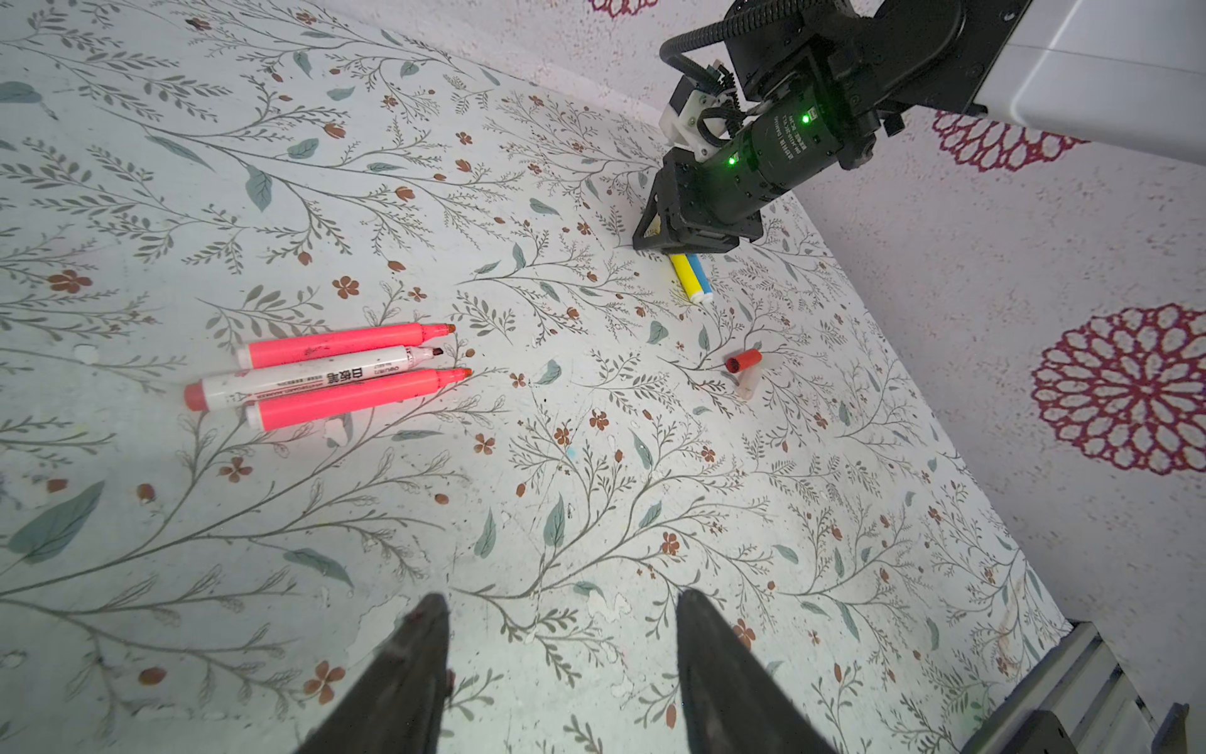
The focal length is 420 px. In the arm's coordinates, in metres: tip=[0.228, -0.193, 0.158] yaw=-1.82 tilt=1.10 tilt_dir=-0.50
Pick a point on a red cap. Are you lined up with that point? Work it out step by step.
Red cap: pixel (195, 396)
Spot straight below the gripper: (429, 646)
Gap right in the image ≈ -0.130 m
Gap up in the image ≈ 0.096 m
Image right, in the arm's axes = (cos(yaw), sin(yaw)) = (cos(-1.82), sin(-1.82)) = (-0.247, -0.969)
Image up, in the arm's axes = (-sin(yaw), cos(yaw)) = (0.969, -0.247)
Move = gap right × image right + gap up × image up = -0.130 × (-0.247, -0.969) + 0.096 × (0.969, -0.247) = (0.125, 0.102) m
New position = tip + move = (0.228, -0.193) + (0.125, 0.102) = (0.353, -0.091) m
Distance to move = √(0.125² + 0.102²) = 0.161 m
Lined up (within 0.02 m)? 0.161 ≥ 0.02, so no
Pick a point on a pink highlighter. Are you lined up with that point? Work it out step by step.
Pink highlighter: pixel (261, 354)
Spot straight below the gripper: (429, 646)
Gap right in the image ≈ -0.112 m
Gap up in the image ≈ 0.125 m
Image right, in the arm's axes = (cos(yaw), sin(yaw)) = (cos(-1.82), sin(-1.82)) = (-0.247, -0.969)
Image up, in the arm's axes = (-sin(yaw), cos(yaw)) = (0.969, -0.247)
Move = gap right × image right + gap up × image up = -0.112 × (-0.247, -0.969) + 0.125 × (0.969, -0.247) = (0.149, 0.078) m
New position = tip + move = (0.228, -0.193) + (0.149, 0.078) = (0.377, -0.115) m
Distance to move = √(0.149² + 0.078²) = 0.168 m
Lined up (within 0.02 m)? 0.168 ≥ 0.02, so no
